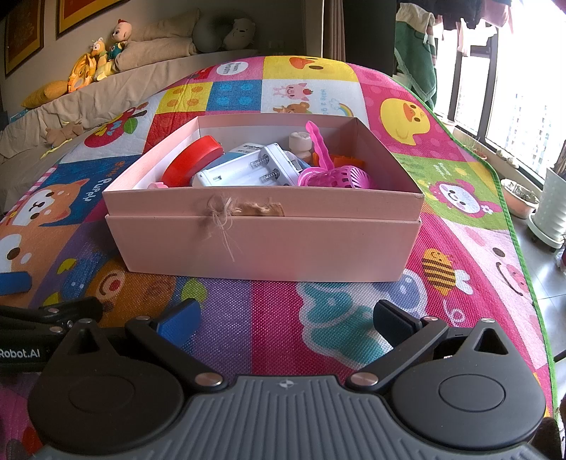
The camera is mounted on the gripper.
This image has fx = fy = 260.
Query: Looking at this photo, what's the depth of pixel (309, 25)?
Result: Approx. 25.2 inches
Query: Could you check which is nearer to the camera, pixel (422, 325) or the beige spool seen at (300, 143)?
Result: Pixel (422, 325)
Query: Of the red round lid seen at (193, 161) and the perforated ball seen at (336, 175), which sits deeper in the scene?
Result: The red round lid
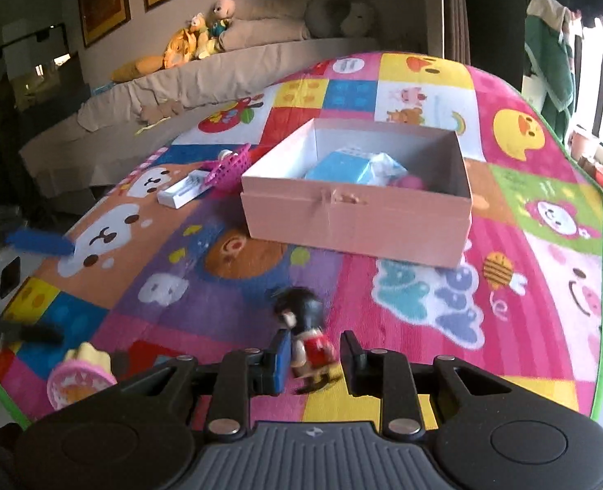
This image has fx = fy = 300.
Query: Looking at this photo, what's the depth of pixel (407, 459)?
Result: Approx. 1.7 inches
Query: Could you check which is nearer to the camera, pixel (75, 162) or the pink box seen at (357, 229)?
Result: The pink box seen at (357, 229)
Query: Of pixel (420, 459) and the patchwork play mat seen at (515, 299), which sits deeper in the scene?
Result: The patchwork play mat seen at (515, 299)
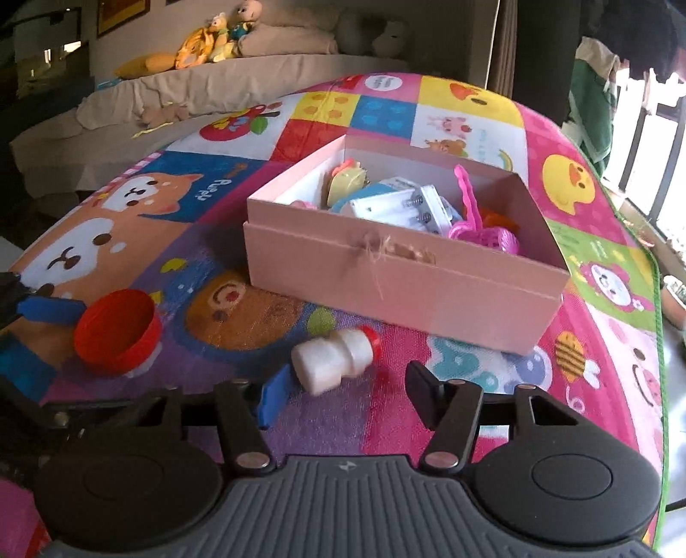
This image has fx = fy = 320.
Query: Looking at this photo, what's the depth of the beige sofa seen at (193, 86)?
Result: Approx. 47.0 inches
Query: Could you check which is nearer to the camera, pixel (194, 271) or the red cap seen at (376, 342)?
Result: The red cap seen at (376, 342)
Query: Of pixel (469, 165) and pixel (217, 332), which sits deeper in the scene?
Result: Pixel (469, 165)
